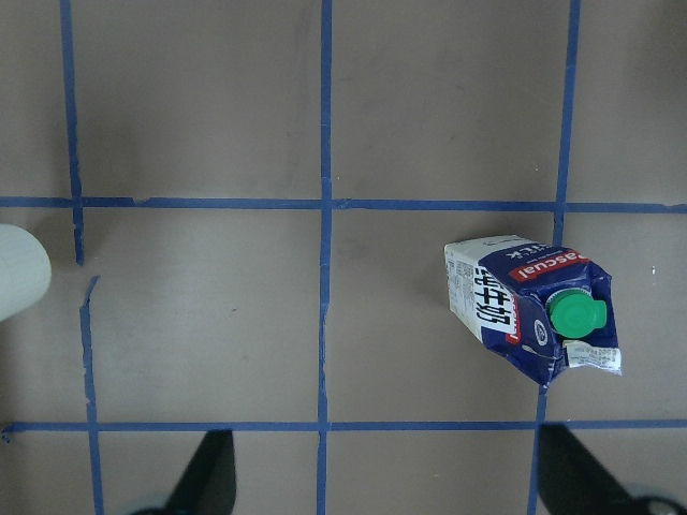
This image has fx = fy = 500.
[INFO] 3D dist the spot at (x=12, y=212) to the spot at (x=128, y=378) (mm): 200
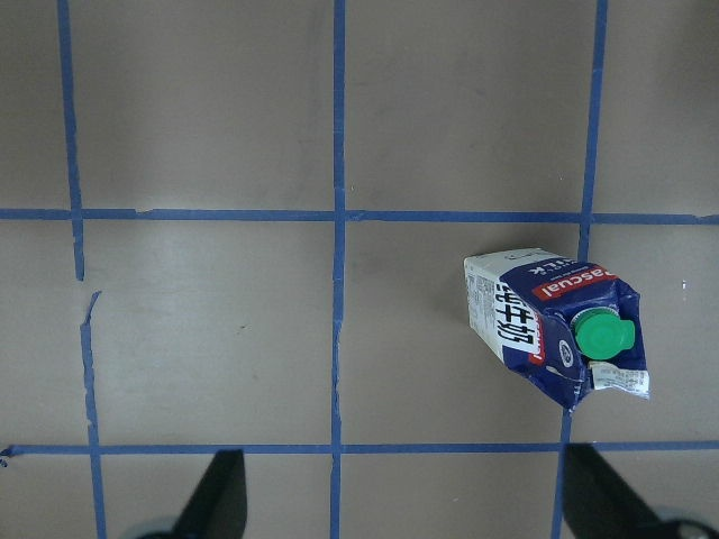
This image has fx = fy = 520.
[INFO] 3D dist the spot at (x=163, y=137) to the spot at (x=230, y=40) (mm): 106
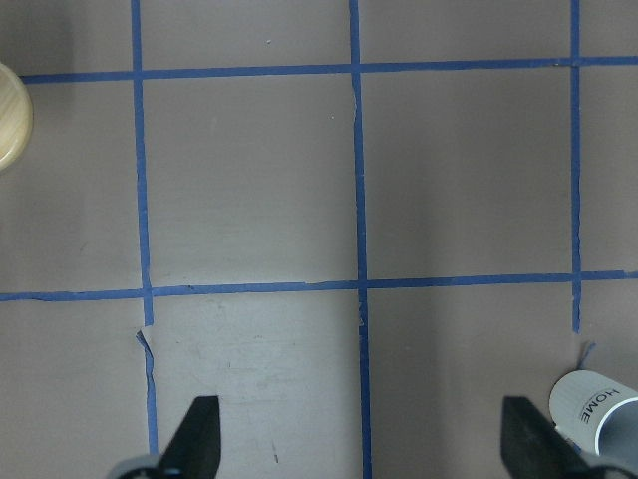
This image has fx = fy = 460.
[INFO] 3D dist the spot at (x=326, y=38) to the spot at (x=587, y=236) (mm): 363
